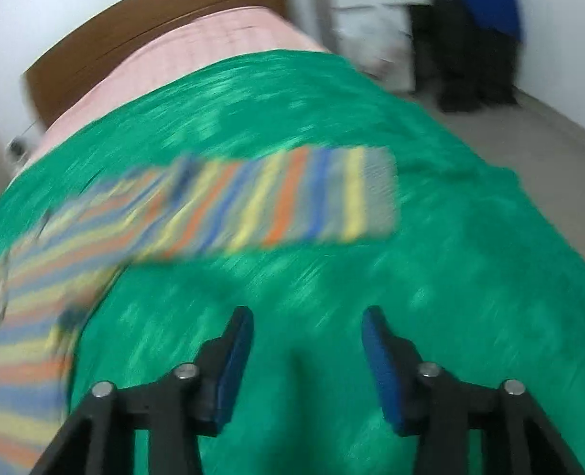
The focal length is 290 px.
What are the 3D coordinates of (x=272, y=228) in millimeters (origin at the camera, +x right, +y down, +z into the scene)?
(-16, -7, 235)

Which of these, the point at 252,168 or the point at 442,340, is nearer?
the point at 442,340

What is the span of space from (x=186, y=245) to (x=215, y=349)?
17.7cm

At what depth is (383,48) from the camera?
1299mm

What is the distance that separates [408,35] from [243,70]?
117.2 centimetres

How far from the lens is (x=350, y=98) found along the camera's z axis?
42.1cm

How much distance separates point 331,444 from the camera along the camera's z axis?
4.80 inches

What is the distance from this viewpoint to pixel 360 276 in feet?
0.611

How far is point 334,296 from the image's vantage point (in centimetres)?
18.2

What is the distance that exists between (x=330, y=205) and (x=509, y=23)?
6.128ft

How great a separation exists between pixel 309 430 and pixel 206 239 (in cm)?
17.5

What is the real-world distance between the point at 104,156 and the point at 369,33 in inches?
55.06

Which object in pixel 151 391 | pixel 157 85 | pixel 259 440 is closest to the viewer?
pixel 151 391

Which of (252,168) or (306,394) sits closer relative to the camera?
(306,394)

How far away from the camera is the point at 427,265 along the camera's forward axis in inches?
6.93

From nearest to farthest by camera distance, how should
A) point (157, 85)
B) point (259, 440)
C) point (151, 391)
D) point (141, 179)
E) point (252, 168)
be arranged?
point (151, 391) → point (259, 440) → point (252, 168) → point (141, 179) → point (157, 85)

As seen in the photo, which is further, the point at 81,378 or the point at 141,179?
the point at 141,179

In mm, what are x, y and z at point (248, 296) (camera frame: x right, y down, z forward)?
(-30, 40, 195)

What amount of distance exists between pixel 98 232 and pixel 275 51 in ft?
2.753

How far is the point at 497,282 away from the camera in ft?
0.492

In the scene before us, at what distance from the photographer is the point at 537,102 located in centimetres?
123.7

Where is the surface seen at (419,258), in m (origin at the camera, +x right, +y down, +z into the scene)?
(0.084, 0.014, 0.182)

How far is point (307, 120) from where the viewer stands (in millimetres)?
357
